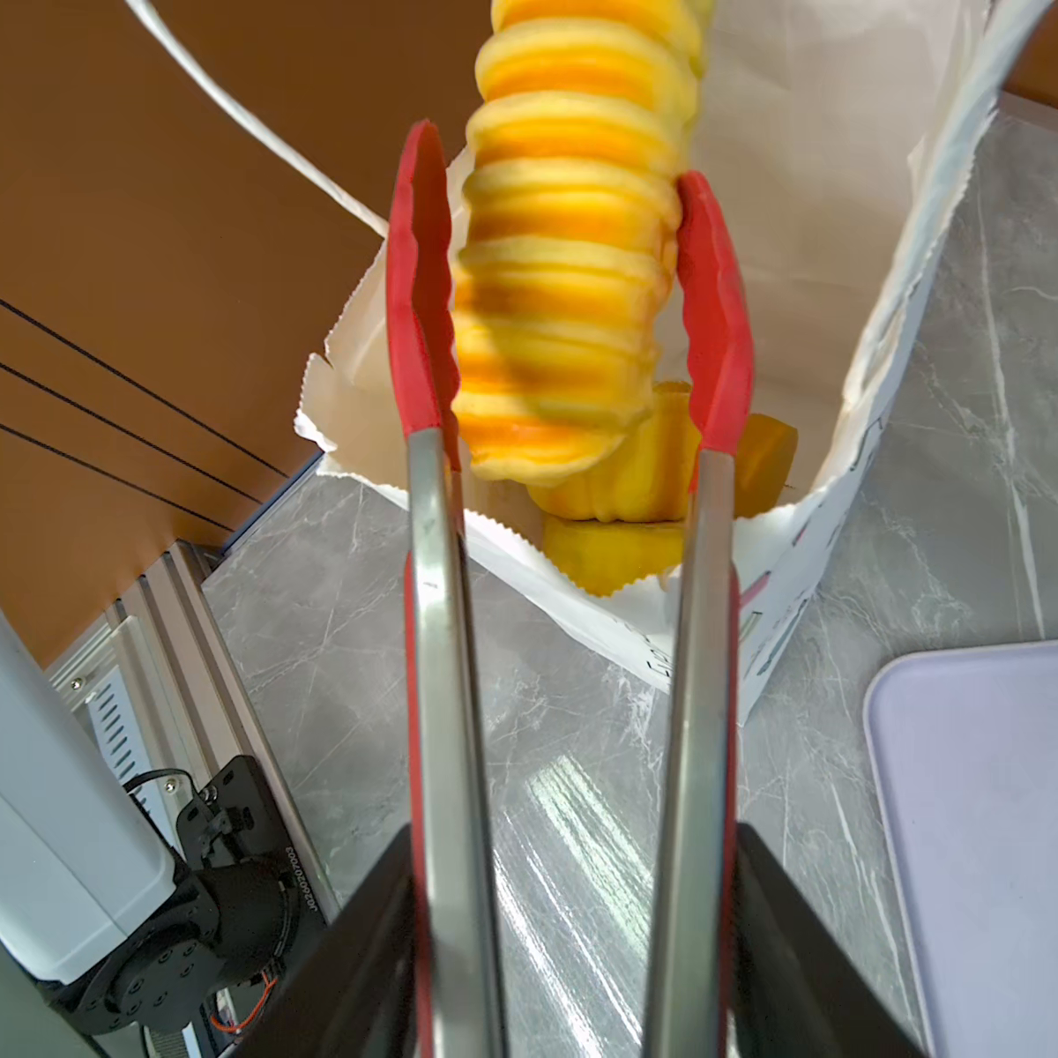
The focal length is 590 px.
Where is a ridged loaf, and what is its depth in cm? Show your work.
Pixel: (567, 301)
Edge pixels: (468, 222), (675, 251)
Span in the image = sqrt((675 - 468)^2 + (251 - 222)^2) = 209 px
Physical span: about 4.6 cm
Distance = focal length * physical span / span in the image = 590 * 4.6 / 209 = 13.0 cm
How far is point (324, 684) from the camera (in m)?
0.45
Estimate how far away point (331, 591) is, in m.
0.48
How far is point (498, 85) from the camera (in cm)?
12.7
